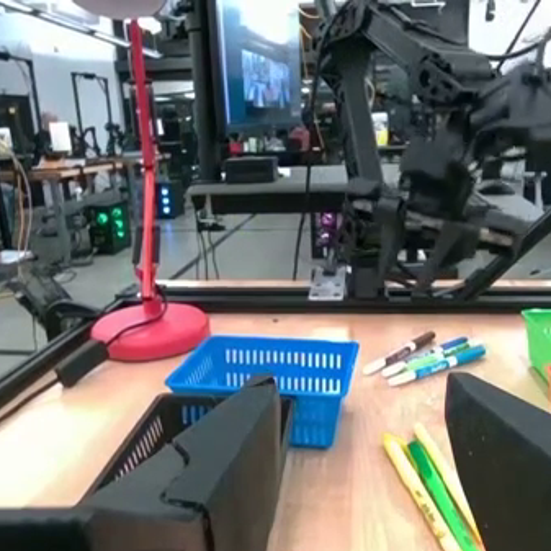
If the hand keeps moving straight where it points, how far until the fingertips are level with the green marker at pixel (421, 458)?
roughly 9.8in
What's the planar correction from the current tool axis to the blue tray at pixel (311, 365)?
left 0.4in, down 7.2in
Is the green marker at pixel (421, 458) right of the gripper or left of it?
right
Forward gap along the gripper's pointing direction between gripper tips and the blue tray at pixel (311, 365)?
roughly 14.7in
